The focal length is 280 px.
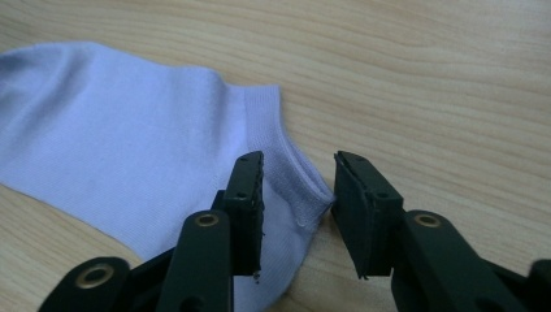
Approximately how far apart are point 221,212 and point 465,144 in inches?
4.29

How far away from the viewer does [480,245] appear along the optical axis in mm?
104

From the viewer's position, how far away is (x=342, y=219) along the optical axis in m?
0.09

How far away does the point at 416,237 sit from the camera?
61 millimetres

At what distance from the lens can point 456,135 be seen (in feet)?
0.40

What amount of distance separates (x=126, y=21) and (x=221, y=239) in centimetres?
15.9

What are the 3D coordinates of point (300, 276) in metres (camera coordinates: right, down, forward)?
(0.009, 0.041, 0.095)

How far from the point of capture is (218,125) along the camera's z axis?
112mm

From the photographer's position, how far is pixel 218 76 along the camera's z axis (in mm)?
139

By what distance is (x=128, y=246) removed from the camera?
0.10m

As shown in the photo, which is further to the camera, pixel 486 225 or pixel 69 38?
pixel 69 38

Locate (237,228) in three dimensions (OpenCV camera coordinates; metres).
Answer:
(-0.010, 0.018, 0.072)

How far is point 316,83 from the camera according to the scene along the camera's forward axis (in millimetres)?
138

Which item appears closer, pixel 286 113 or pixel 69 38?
pixel 286 113

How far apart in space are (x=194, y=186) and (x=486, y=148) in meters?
0.12

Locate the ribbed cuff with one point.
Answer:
[286, 161]

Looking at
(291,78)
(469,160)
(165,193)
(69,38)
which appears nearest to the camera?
(165,193)
